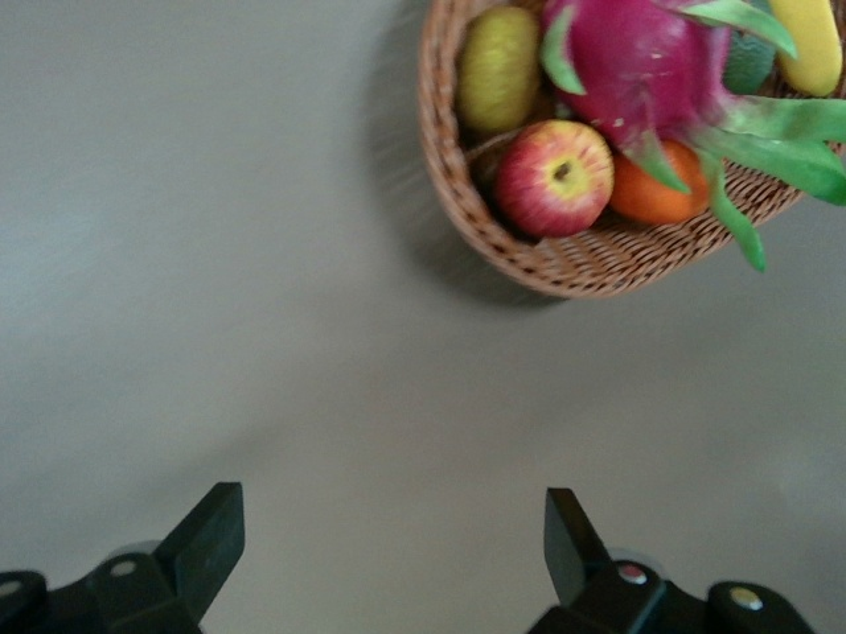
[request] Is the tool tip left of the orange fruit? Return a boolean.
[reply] True
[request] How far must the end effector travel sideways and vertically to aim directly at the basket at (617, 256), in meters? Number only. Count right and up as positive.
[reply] +0.141, +0.091
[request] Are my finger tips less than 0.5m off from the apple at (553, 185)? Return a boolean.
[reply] True
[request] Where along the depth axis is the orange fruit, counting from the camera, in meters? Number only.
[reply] 0.326
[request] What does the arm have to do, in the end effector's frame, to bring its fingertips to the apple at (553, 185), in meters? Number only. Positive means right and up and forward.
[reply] +0.086, +0.131, +0.154
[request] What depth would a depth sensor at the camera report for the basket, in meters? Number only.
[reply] 0.352
